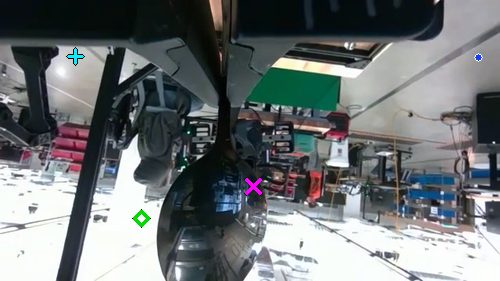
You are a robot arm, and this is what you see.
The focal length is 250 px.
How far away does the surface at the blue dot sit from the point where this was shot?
The surface at the blue dot has a depth from the camera of 2.18 m.
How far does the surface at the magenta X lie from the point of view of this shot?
The camera sees the surface at the magenta X at a depth of 0.10 m.
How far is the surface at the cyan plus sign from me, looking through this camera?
The surface at the cyan plus sign appears at a camera distance of 2.97 m.
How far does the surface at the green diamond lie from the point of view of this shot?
The z-distance from the camera to the surface at the green diamond is 4.66 m.
